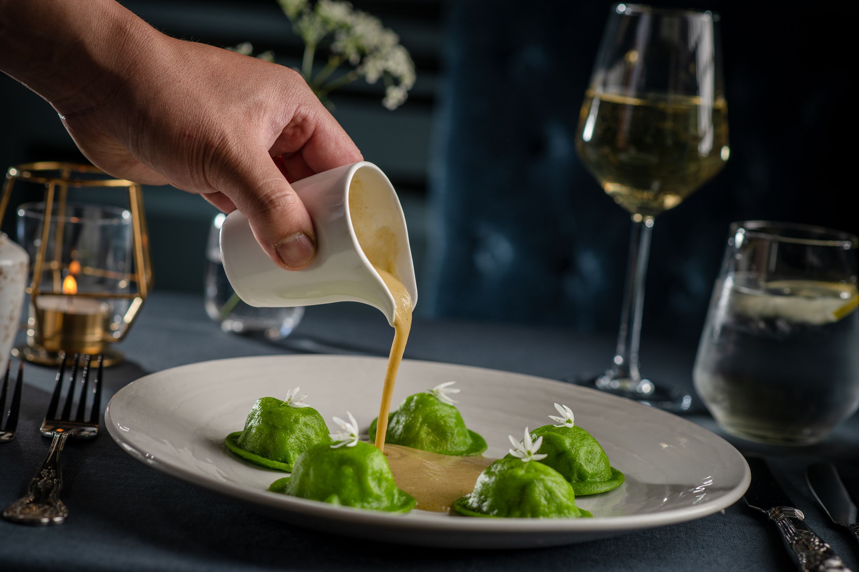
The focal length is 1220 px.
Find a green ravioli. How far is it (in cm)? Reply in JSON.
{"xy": [346, 479], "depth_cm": 47.4}
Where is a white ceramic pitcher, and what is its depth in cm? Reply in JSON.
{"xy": [331, 243], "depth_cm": 52.2}
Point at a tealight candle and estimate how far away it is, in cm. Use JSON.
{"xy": [70, 321], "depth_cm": 68.5}
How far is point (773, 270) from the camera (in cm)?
65.2
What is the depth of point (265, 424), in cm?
53.9
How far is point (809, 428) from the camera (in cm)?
64.8
